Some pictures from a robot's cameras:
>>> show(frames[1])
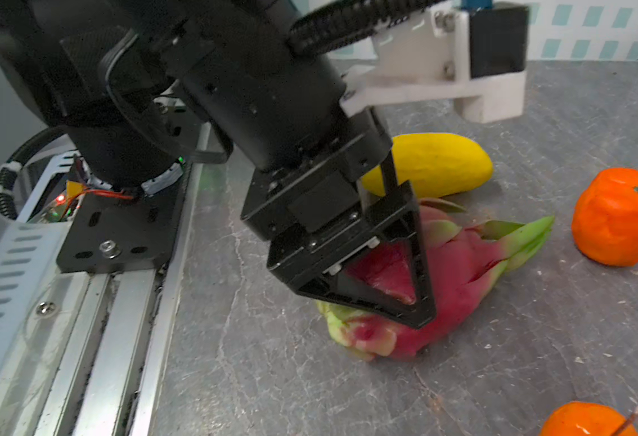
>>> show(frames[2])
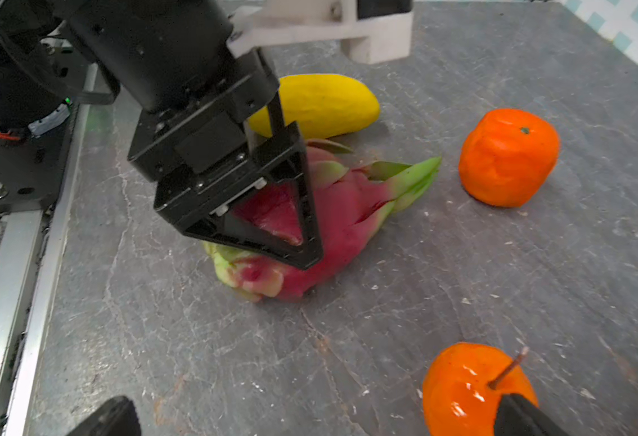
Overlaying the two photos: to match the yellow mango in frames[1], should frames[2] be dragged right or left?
right
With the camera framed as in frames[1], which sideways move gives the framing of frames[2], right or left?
right
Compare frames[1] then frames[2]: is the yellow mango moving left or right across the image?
left
